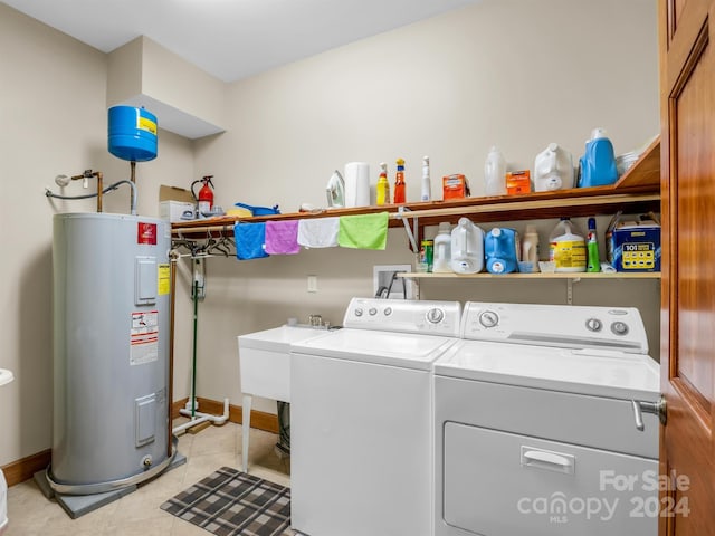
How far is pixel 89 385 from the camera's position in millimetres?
1986

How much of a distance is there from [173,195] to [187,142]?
20.6 inches

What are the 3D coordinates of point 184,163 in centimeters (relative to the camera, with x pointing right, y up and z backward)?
(-150, 91, -324)

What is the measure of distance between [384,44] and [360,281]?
62.4 inches

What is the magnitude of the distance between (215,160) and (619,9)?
2.87 m

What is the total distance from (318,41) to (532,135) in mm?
1577

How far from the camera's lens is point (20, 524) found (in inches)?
71.2

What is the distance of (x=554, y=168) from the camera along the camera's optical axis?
1785 millimetres

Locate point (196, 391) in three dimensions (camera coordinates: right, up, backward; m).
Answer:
(-1.38, -1.06, -3.18)

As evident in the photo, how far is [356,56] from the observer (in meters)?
2.55

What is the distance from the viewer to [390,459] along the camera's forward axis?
1481 mm

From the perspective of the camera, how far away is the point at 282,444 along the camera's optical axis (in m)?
2.55

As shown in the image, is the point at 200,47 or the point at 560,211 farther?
the point at 200,47

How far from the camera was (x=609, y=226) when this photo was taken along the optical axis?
183 cm

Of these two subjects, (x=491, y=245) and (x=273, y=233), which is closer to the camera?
(x=491, y=245)

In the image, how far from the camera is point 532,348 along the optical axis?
1655mm

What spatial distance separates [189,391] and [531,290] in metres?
2.82

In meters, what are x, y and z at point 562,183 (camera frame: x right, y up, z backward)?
(0.99, 0.41, -1.79)

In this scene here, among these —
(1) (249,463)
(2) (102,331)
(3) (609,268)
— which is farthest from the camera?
(1) (249,463)

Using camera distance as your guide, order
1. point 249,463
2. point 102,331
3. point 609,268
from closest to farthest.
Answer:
point 609,268 < point 102,331 < point 249,463

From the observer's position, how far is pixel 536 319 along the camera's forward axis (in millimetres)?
1744

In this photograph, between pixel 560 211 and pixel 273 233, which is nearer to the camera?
pixel 560 211

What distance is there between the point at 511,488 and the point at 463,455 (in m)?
0.18
